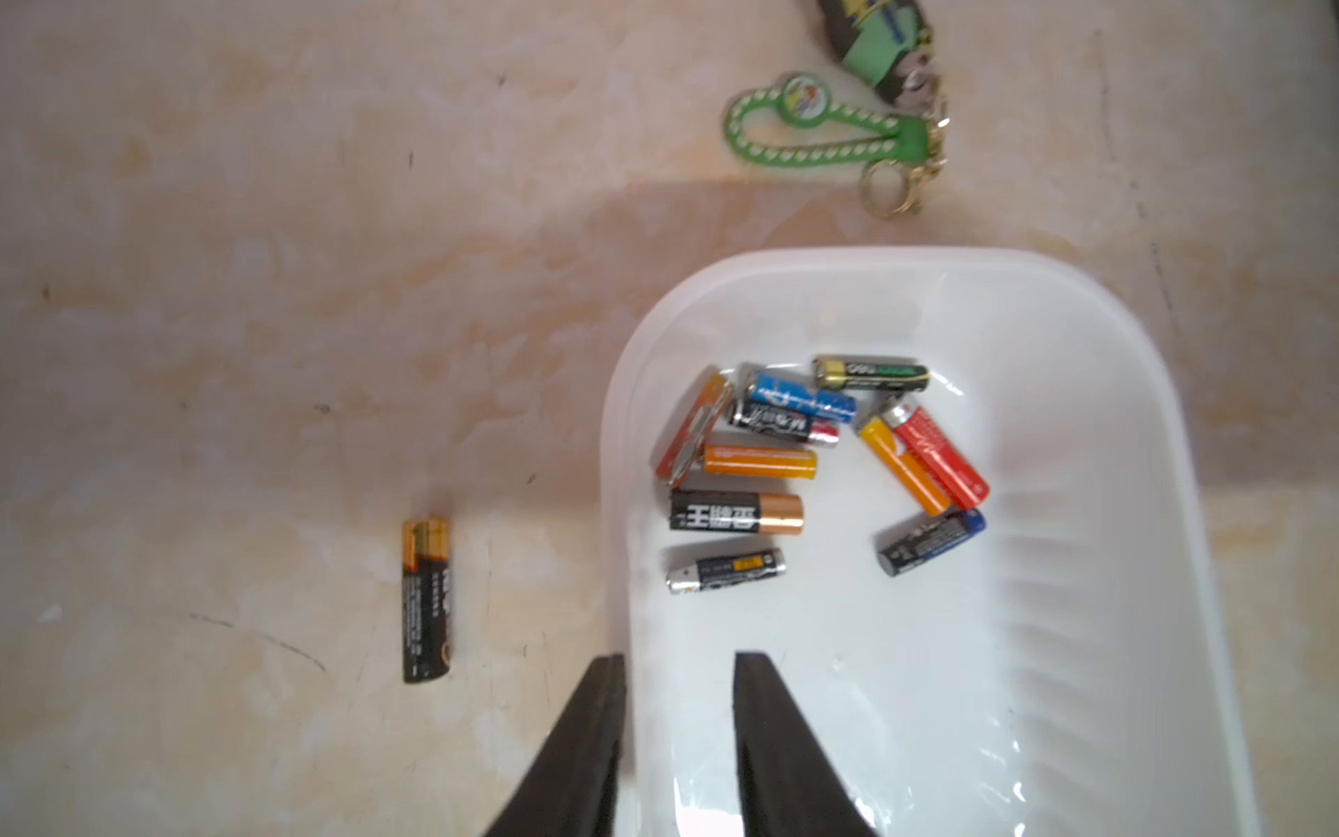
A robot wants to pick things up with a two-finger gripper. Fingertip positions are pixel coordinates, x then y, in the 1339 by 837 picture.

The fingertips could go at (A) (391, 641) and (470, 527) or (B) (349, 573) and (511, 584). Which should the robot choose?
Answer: B

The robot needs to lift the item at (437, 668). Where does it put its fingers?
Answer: [[379, 601], [486, 587]]

